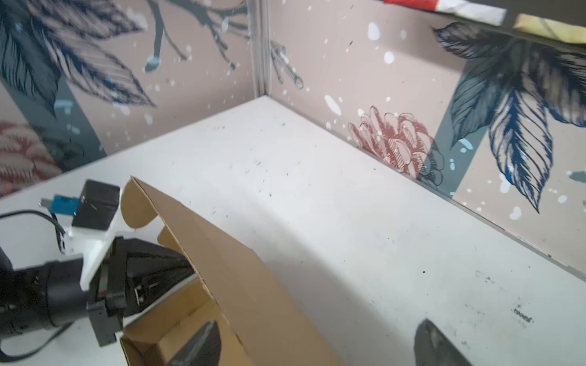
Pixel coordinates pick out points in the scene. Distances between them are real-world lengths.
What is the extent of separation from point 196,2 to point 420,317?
30.25 inches

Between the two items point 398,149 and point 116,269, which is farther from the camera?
point 398,149

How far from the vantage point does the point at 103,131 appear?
65.7 centimetres

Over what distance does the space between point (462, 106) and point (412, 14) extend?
191 mm

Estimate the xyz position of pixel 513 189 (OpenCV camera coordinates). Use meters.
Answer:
(0.430, 0.013, 0.478)

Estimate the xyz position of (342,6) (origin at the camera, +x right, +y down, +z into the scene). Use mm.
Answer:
(113, -370, 585)

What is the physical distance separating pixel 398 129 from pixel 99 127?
2.237 feet

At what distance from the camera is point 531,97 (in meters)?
0.40

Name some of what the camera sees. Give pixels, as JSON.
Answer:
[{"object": "lid panel", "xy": [253, 276]}]

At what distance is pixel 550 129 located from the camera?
40.2cm

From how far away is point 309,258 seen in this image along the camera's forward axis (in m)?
0.45

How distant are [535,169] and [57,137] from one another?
0.94m

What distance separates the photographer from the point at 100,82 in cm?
60.8

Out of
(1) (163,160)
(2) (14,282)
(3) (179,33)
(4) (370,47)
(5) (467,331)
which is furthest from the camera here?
(3) (179,33)

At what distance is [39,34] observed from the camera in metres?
0.52

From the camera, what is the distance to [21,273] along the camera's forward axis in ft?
0.90

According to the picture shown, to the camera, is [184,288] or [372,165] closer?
[184,288]

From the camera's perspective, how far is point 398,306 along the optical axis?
0.39 metres
